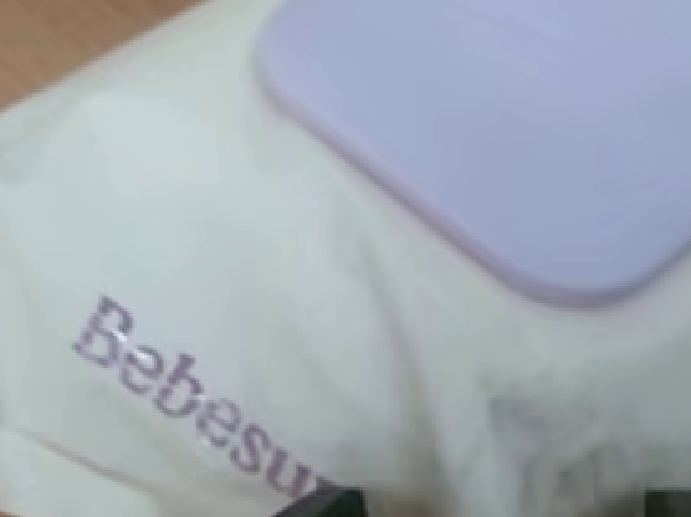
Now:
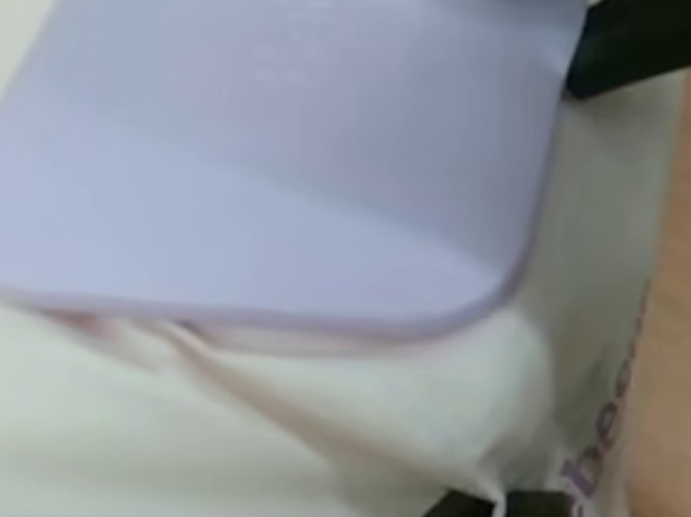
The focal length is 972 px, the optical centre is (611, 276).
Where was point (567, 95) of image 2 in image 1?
moved
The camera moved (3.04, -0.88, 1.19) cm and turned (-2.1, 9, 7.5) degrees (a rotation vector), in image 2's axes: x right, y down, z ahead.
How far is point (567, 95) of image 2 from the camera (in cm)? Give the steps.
In image 1: it moved, so can't triangulate
Depth: about 13.4 cm
